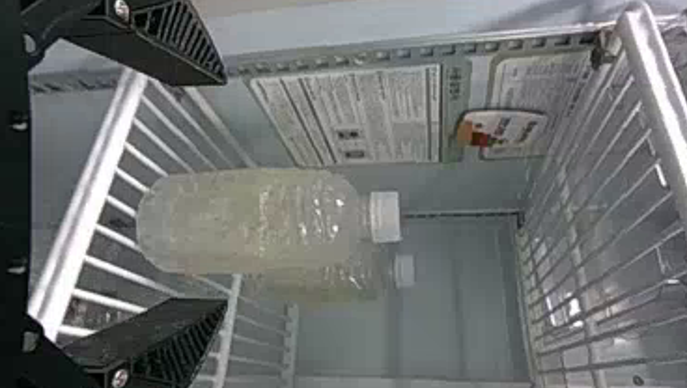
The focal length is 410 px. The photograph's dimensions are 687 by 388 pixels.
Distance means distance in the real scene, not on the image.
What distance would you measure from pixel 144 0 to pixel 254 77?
0.17m

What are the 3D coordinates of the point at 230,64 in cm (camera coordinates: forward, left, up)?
(28.7, 7.8, 9.1)

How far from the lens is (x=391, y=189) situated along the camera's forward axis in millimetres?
450

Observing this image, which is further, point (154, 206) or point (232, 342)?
point (232, 342)

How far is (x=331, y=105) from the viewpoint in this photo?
322mm

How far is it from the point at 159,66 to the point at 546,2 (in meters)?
0.20

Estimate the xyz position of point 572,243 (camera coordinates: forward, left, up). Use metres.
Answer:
(0.302, -0.177, -0.038)

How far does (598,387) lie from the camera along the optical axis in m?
0.26

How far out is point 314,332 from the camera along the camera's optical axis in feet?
1.65

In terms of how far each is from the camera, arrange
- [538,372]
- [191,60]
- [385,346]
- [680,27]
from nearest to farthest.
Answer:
[191,60]
[680,27]
[538,372]
[385,346]

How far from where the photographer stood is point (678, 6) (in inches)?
8.50

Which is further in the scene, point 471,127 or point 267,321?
point 267,321

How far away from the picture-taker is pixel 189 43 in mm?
157

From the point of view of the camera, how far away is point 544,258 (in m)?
0.38

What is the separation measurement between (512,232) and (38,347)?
0.48 metres

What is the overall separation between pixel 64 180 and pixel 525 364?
0.55m

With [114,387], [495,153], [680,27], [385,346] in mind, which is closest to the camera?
[114,387]

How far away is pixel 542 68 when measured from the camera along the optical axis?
10.46 inches

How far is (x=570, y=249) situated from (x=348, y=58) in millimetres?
219

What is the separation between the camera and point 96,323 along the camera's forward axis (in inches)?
15.27

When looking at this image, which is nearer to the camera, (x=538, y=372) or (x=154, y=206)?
(x=154, y=206)

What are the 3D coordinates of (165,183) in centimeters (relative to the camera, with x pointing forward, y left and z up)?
(26.1, 11.1, 0.7)

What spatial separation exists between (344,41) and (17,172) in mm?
211
